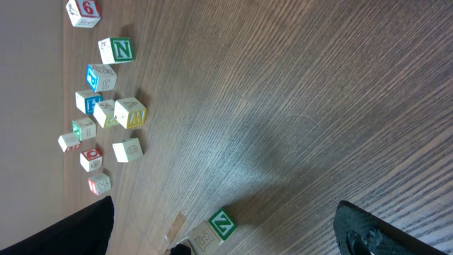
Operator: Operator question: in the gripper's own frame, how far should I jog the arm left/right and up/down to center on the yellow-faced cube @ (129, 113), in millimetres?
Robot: 127 to the left, 39 down
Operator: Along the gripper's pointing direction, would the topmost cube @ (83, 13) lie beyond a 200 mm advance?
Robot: yes
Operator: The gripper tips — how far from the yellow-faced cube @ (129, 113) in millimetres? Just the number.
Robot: 251
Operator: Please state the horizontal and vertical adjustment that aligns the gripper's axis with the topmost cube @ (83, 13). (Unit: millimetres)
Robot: 197 to the left, 84 up
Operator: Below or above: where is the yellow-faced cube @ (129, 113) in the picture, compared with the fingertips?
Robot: above
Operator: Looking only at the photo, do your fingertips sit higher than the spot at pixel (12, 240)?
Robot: yes
